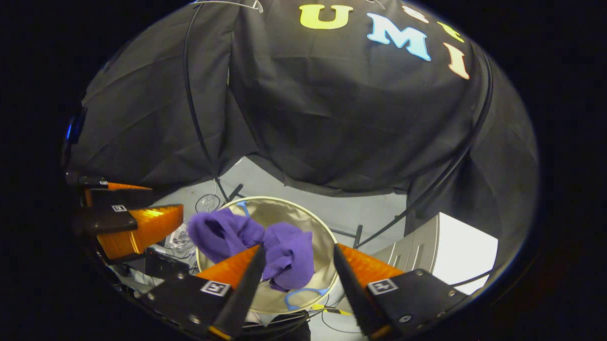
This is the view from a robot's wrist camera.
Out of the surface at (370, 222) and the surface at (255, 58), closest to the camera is the surface at (255, 58).
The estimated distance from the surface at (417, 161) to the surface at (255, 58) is 1174 millimeters.
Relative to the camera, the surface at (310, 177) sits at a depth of 1035 millimeters.
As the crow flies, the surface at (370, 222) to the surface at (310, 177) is 572 millimeters.
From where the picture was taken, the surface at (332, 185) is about 1067 millimeters away.
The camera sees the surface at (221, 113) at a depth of 799 millimeters.
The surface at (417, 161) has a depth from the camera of 853 millimeters.
